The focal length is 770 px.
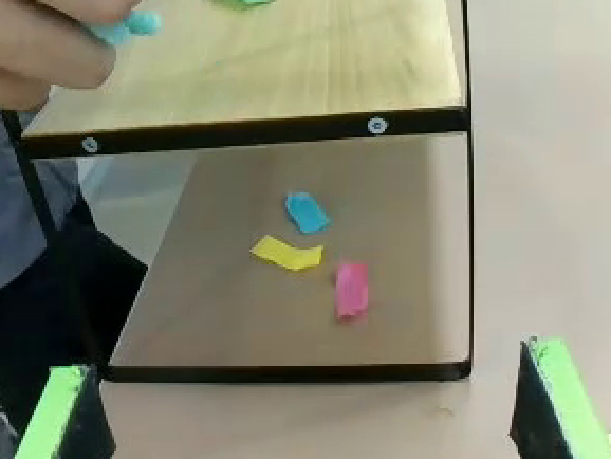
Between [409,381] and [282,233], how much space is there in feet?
0.538

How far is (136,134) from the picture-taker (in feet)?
1.083

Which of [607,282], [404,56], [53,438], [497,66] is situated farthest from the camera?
[497,66]

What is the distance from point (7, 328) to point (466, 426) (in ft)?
1.386

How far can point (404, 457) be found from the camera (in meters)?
0.364

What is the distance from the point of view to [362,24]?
1.264 ft

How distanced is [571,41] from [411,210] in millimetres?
310

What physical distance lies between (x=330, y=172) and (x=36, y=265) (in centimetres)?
26.5

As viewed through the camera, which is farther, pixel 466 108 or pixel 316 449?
pixel 316 449

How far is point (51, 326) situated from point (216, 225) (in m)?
0.219

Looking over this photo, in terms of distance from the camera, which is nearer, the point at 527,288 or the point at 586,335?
the point at 586,335

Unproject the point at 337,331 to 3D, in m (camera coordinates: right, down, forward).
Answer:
(0.019, 0.059, 0.445)

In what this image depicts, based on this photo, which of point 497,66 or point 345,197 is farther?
point 497,66

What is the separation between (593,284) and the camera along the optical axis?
1.447 ft

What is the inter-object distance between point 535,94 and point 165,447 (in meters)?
0.428

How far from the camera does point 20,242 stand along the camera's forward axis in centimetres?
59.1

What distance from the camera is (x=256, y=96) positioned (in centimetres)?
33.7

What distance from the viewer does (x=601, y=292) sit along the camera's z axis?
17.09 inches

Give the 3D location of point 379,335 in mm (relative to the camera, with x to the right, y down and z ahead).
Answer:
(42, 61, 436)

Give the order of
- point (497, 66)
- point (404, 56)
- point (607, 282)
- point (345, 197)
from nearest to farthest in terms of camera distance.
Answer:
point (404, 56) < point (607, 282) < point (345, 197) < point (497, 66)

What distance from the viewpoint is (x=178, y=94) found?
35.0 centimetres

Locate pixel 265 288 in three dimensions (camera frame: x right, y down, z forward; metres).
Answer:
(-0.025, 0.037, 0.482)

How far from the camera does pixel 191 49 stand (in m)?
0.389
